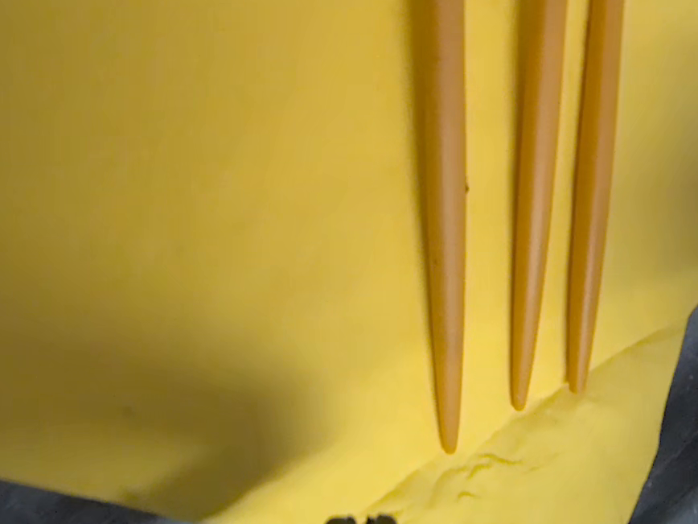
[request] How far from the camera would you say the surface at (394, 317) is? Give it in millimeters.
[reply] It's about 116mm away.
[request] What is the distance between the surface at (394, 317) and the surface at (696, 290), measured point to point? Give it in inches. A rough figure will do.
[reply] Looks like 5in.
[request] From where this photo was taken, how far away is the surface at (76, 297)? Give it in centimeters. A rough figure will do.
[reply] It's roughly 8cm from the lens.
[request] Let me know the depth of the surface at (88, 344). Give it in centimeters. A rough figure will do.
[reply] It's about 9cm away.
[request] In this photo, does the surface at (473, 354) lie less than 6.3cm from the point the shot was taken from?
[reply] no
